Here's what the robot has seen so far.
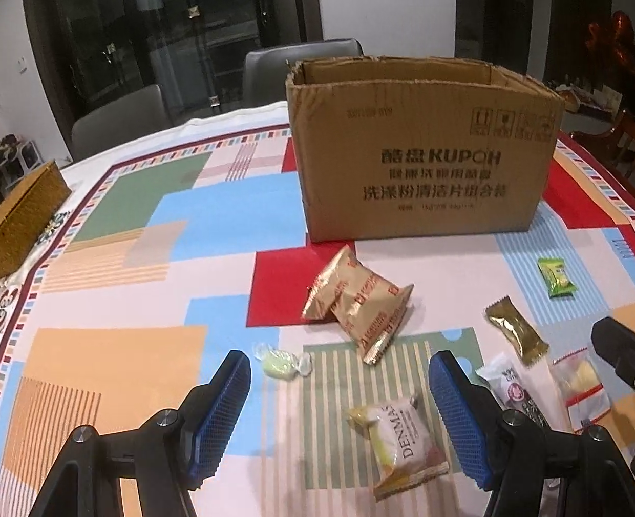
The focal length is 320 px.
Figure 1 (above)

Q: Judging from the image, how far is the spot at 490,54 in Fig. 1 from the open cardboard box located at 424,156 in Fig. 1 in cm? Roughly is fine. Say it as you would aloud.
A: three hundred forty-nine centimetres
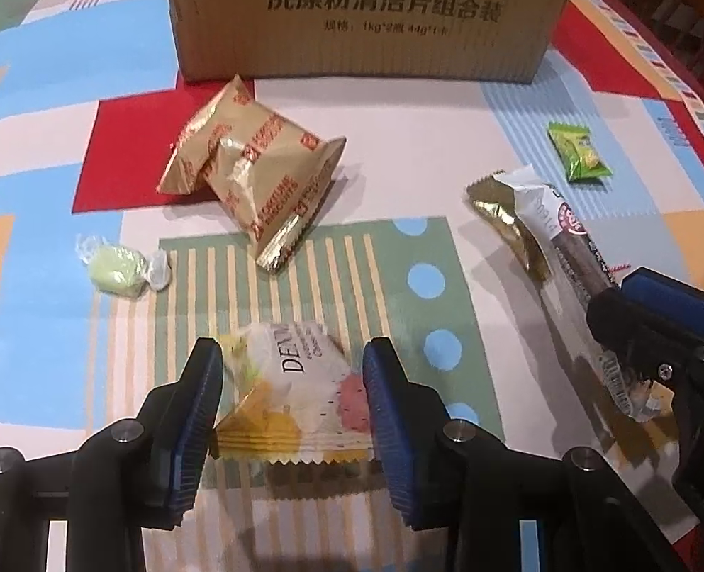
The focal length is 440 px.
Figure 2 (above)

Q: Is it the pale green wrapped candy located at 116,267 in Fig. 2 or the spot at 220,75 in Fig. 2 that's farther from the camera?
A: the spot at 220,75 in Fig. 2
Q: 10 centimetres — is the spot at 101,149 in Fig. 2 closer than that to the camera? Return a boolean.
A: false
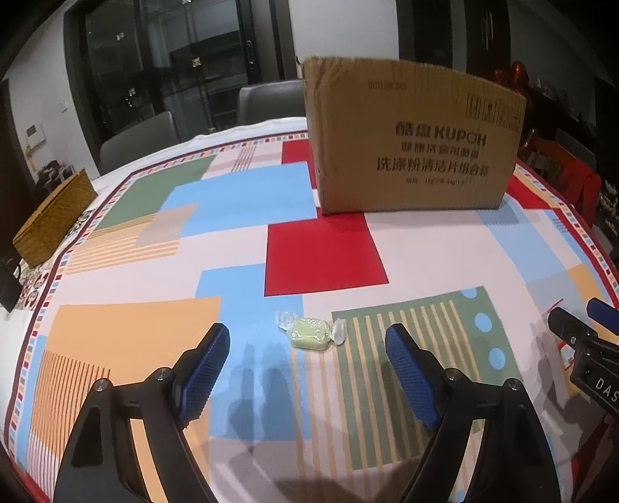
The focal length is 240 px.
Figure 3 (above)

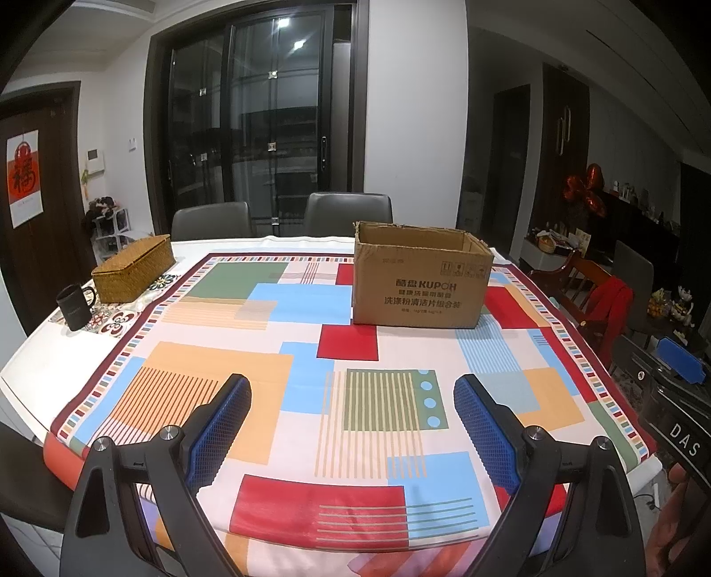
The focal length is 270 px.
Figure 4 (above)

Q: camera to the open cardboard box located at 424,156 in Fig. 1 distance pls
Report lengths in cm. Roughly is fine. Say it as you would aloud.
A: twenty-three centimetres
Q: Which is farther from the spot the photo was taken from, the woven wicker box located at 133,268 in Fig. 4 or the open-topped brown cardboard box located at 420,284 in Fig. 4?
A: the woven wicker box
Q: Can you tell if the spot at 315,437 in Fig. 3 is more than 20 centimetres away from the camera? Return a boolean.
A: false
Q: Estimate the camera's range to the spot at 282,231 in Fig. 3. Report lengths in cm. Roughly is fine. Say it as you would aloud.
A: twenty-three centimetres
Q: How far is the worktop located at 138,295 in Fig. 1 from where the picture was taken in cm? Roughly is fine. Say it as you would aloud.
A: twenty-nine centimetres
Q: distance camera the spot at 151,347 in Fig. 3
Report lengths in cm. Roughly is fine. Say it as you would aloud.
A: fifteen centimetres
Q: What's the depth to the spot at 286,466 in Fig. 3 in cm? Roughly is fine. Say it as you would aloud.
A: ten centimetres
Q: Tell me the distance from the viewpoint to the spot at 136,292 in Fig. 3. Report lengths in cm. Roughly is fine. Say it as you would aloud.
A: nineteen centimetres
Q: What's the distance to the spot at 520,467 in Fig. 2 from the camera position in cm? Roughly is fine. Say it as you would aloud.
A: eight centimetres
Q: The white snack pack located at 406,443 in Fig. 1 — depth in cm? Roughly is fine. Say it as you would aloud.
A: fifteen centimetres
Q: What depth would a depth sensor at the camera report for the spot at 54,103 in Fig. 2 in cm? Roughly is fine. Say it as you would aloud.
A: twenty-one centimetres
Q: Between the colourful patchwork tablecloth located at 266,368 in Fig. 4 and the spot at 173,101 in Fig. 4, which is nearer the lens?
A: the colourful patchwork tablecloth located at 266,368 in Fig. 4
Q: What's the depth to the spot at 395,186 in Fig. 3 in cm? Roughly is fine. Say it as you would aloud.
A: twenty-one centimetres
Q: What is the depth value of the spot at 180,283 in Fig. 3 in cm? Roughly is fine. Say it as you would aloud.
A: nineteen centimetres
